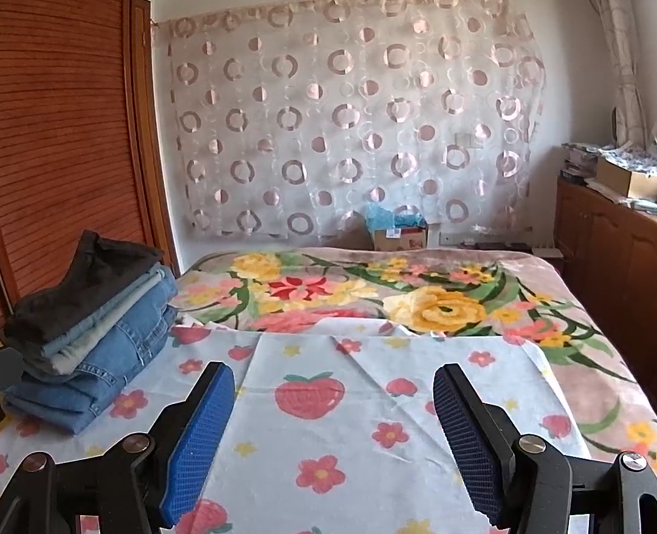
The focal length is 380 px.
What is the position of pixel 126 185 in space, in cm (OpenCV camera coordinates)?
(-75.0, -31.0, 133.6)

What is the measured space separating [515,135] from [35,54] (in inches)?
92.01

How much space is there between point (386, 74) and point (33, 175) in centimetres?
187.8

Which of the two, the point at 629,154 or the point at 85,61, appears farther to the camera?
the point at 629,154

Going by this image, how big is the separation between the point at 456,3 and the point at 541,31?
54.0cm

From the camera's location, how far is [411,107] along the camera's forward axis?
2143 millimetres

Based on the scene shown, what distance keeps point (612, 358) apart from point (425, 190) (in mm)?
1651

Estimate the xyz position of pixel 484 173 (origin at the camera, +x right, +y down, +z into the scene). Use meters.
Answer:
(0.919, -0.562, 2.206)

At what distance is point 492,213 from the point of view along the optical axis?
2270mm

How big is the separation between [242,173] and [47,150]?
1.54 meters

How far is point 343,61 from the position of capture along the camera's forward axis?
209.5cm

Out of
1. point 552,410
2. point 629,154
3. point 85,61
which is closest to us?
point 552,410

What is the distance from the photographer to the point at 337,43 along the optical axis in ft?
6.75

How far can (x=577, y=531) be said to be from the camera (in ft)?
0.83

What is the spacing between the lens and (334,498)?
343 mm

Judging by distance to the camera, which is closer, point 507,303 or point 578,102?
point 507,303

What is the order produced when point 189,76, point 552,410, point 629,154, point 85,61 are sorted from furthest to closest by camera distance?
point 189,76 → point 629,154 → point 85,61 → point 552,410

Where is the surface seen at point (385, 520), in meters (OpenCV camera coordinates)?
(0.052, 0.234, 0.313)

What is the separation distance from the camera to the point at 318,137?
2.28 m

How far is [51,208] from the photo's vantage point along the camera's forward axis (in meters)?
0.95

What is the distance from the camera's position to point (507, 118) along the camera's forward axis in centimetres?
206.4

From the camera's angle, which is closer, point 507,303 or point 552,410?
point 552,410

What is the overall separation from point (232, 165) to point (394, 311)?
1.59 m
